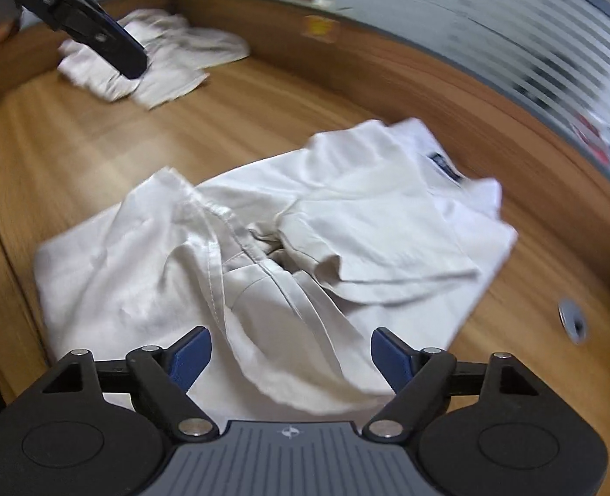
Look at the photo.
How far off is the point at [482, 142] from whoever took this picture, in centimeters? Roughly 47.6 cm.
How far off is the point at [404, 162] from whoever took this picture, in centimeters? Roughly 41.0 cm.
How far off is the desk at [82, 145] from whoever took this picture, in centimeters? Roughly 35.6 cm.
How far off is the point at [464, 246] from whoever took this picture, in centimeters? Roughly 34.4 cm.
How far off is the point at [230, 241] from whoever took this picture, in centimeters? Roughly 27.4 cm.
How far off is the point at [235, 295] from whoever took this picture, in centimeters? Roughly 24.6 cm.
